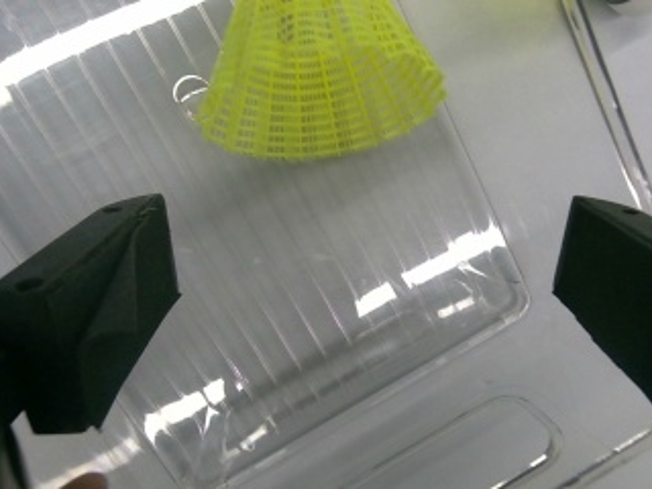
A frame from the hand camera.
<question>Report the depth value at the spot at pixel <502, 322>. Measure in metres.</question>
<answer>Approximately 0.172m.</answer>
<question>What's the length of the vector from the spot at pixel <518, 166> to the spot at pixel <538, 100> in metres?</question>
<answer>Around 0.025m.</answer>
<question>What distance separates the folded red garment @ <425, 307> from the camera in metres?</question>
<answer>No folded red garment in view, so I can't say.</answer>
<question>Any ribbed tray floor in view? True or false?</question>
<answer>True.</answer>
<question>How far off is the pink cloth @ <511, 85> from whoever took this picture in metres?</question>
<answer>I can't see the pink cloth here.</answer>
